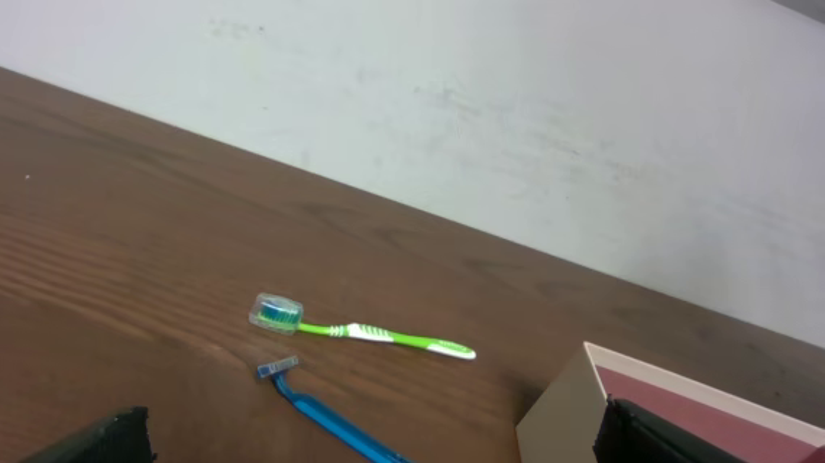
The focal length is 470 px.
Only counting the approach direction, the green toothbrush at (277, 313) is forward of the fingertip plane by 21.9 centimetres.
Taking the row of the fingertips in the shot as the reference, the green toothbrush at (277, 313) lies above it.
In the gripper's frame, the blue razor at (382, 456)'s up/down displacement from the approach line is 15.7 centimetres down.
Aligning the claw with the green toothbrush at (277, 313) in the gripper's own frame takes 6.4 centimetres to the left and 11.1 centimetres down.
